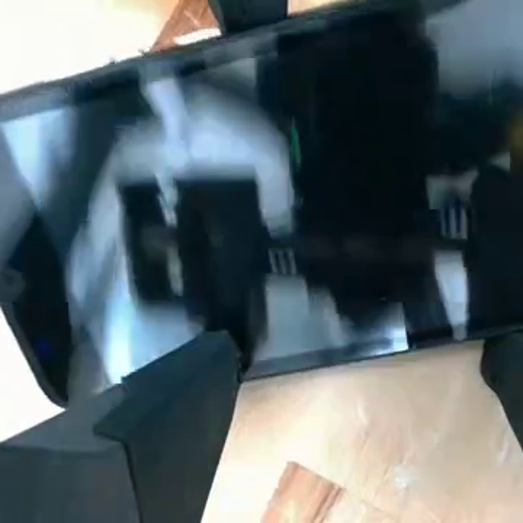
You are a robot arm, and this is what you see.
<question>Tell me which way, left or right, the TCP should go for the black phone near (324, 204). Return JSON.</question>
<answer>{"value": "left"}</answer>
